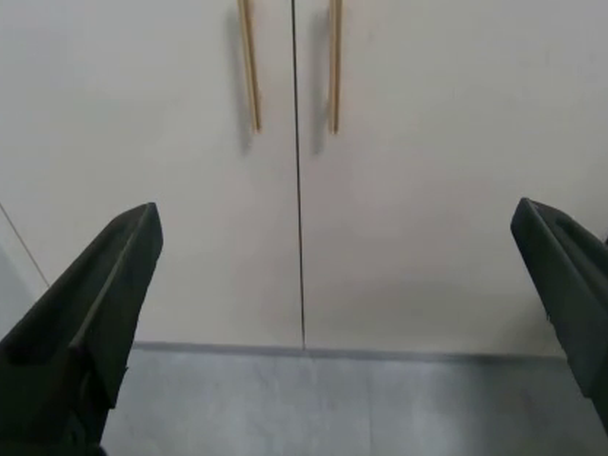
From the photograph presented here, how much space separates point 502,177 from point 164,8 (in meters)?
0.432

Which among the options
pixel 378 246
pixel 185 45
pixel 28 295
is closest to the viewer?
pixel 185 45

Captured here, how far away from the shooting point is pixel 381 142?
0.568 m

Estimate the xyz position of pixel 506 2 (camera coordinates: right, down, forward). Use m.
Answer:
(0.191, -0.213, 0.451)

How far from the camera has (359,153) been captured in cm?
58.1

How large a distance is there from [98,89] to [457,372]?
83.0 cm

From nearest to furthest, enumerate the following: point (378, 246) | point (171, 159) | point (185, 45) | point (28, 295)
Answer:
point (185, 45), point (171, 159), point (378, 246), point (28, 295)

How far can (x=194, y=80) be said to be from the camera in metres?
0.524

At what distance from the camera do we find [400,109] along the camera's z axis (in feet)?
1.763

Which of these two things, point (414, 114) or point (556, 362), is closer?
point (414, 114)

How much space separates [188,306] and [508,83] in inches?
23.30

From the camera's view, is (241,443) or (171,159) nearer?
(171,159)

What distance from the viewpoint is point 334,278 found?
747mm

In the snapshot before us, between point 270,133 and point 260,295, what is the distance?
313 mm

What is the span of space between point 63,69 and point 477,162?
0.486 m

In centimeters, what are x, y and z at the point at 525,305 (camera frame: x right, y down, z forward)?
(36.1, 12.7, 77.0)

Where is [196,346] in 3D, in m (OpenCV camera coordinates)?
(-0.228, 0.251, 1.005)

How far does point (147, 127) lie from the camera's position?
0.569 metres

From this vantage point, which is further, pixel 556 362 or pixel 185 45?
pixel 556 362

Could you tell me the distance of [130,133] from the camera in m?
0.577

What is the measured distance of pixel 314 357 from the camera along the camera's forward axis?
3.308 ft

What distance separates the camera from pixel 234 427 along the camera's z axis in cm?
90.8

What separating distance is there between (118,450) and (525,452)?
2.470 feet
